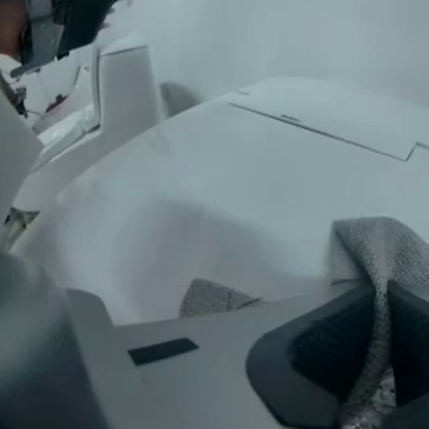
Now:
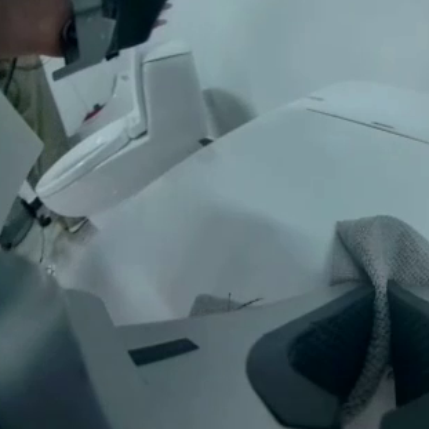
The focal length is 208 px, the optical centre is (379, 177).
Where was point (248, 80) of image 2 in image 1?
[200, 75]
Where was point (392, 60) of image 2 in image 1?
[331, 56]
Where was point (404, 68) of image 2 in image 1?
[343, 64]
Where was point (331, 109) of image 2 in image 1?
[251, 104]
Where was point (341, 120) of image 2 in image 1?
[254, 114]
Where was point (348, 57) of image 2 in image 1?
[290, 53]
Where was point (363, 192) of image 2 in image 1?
[240, 181]
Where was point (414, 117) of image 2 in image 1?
[328, 111]
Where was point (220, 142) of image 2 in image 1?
[143, 136]
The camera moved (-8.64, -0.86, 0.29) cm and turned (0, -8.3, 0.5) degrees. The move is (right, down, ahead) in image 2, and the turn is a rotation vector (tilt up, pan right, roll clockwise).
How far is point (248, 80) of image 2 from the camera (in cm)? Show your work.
Same point in image 1: (200, 75)
Lens distortion: too large to triangulate
Depth ≈ 71.8 cm
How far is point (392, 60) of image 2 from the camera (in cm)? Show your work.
Same point in image 1: (331, 56)
Lens distortion: too large to triangulate
Depth ≈ 48.4 cm
